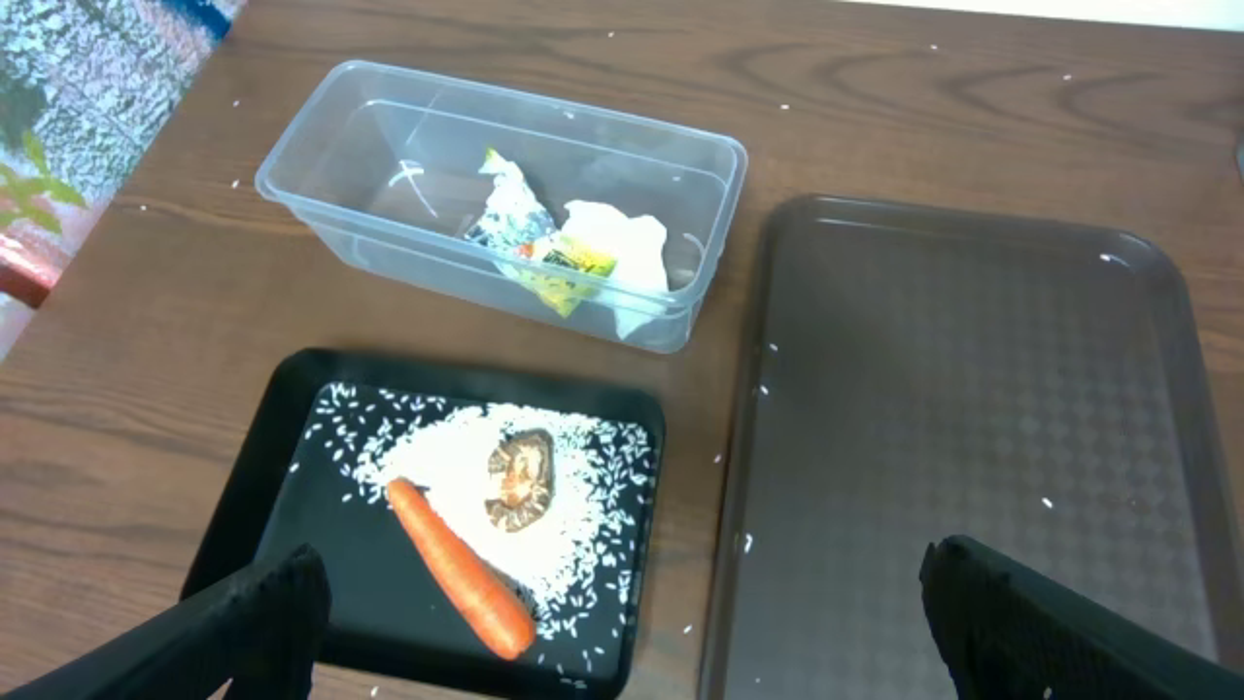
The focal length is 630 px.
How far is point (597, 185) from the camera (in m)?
0.494
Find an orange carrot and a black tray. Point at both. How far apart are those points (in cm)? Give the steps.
Orange carrot: pixel (486, 601), depth ≈ 36.6 cm
Black tray: pixel (399, 634), depth ≈ 38.4 cm
Difference in the image plane ≈ 6.4 cm
Depth difference = 38.4 − 36.6 = 1.8 cm
Distance = √(difference in the image plane² + depth difference²) = √(6.4² + 1.8²) = 6.6 cm
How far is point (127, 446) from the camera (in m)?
0.452
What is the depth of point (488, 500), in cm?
40.1
